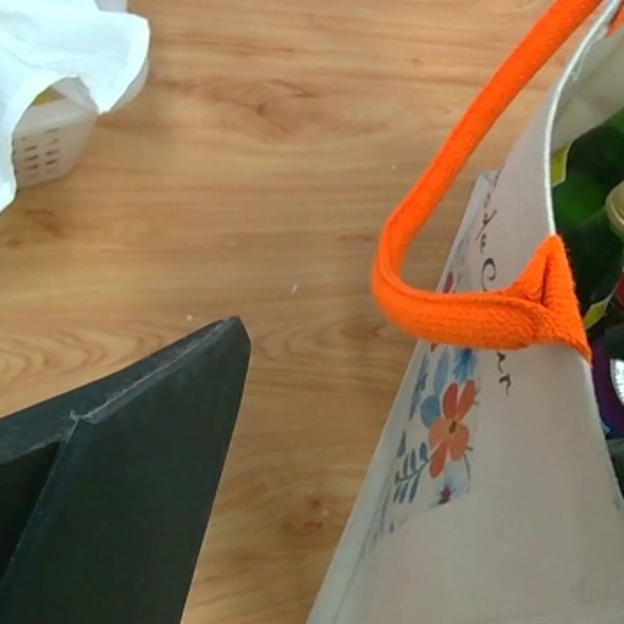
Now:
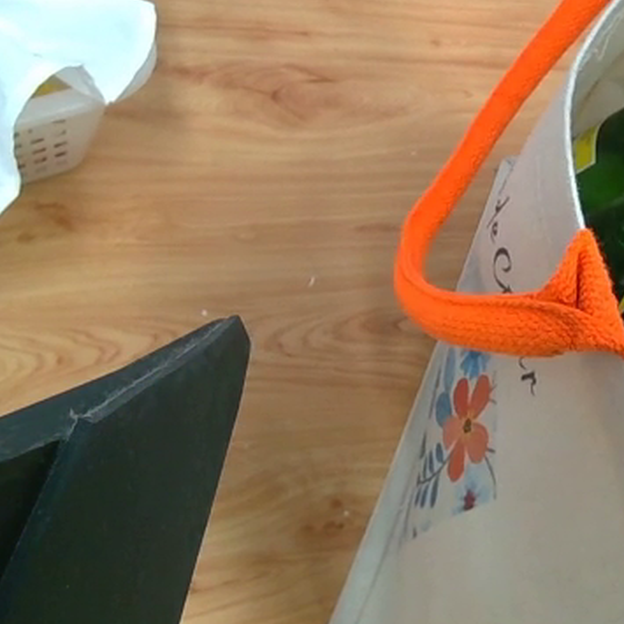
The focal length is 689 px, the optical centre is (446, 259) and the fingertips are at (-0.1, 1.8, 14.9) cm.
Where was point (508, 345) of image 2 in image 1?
[478, 338]
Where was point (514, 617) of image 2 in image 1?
[480, 603]
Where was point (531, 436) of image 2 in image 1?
[501, 428]
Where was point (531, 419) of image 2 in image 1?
[506, 418]
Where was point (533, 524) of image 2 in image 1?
[502, 509]
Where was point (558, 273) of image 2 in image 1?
[525, 271]
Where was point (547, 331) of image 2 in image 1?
[513, 325]
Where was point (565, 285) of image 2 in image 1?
[531, 283]
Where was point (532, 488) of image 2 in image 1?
[502, 476]
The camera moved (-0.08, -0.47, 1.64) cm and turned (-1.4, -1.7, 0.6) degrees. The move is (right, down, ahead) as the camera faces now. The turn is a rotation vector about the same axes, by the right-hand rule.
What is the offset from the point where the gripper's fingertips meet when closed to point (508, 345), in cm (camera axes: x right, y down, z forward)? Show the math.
In image 1: (478, 338)
Lens distortion: small
Without the rotation = (478, 338) rotated by (1.4, 1.7, -0.6) degrees = (499, 321)
Disparity in y = 321 − 345 = -24 px
Pixels from centre = 321 − 259 = 62 px
Depth = (focal length × move down − pixels from centre × move ahead) / disparity = (689 × (-0.47) − 62 × 1.64) / (-24) = (-323.83 − 101.68) / (-24) = -425.51 / (-24) = 17.7 cm
Right of the camera = (x − centre x) × depth / focal length = (508 − 446) × 17.7 / 689 = 1.6 cm
Down from the camera = (y − centre y) × depth / focal length = (345 − 259) × 17.7 / 689 = 2.2 cm
From the fingertips = (right, down, depth) − fingertips = (1.6, 2.2, 17.7) − (-0.1, 1.8, 14.9) = (1.7, 0.4, 2.8) cm
Between the fingers? no
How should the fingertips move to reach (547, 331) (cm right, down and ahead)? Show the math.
In image 1: (513, 325)
Lens distortion: small
Without the rotation = (513, 325) rotated by (1.4, 1.7, -0.6) degrees = (534, 307)
Disparity in y = 307 − 331 = -24 px
Pixels from centre = 307 − 259 = 48 px
Depth = (focal length × move down − pixels from centre × move ahead) / disparity = (689 × (-0.47) − 48 × 1.64) / (-24) = (-323.83 − 78.72) / (-24) = -402.55 / (-24) = 16.8 cm
Right of the camera = (x − centre x) × depth / focal length = (547 − 446) × 16.8 / 689 = 2.5 cm
Down from the camera = (y − centre y) × depth / focal length = (331 − 259) × 16.8 / 689 = 1.8 cm
From the fingertips = (right, down, depth) − fingertips = (2.5, 1.8, 16.8) − (-0.1, 1.8, 14.9) = (2.6, 0.0, 1.9) cm
Between the fingers? maybe
